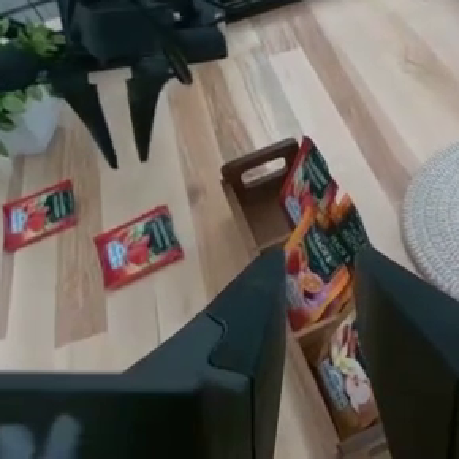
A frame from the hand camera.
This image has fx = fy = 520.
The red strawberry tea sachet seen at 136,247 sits 47.4 centimeters from the camera.
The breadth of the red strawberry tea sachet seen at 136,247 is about 7.1 centimeters.
